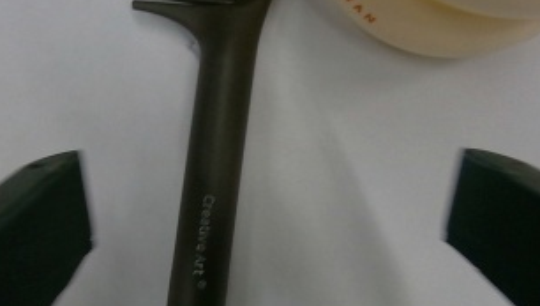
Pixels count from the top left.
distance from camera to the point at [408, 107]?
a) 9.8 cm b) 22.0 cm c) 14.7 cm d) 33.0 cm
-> c)
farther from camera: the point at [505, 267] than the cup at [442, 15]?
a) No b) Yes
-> a)
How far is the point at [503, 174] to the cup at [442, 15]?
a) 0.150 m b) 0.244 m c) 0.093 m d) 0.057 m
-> d)
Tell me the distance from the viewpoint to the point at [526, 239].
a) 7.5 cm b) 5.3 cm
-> a)
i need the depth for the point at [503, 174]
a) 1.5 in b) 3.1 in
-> b)
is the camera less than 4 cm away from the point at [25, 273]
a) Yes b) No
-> b)
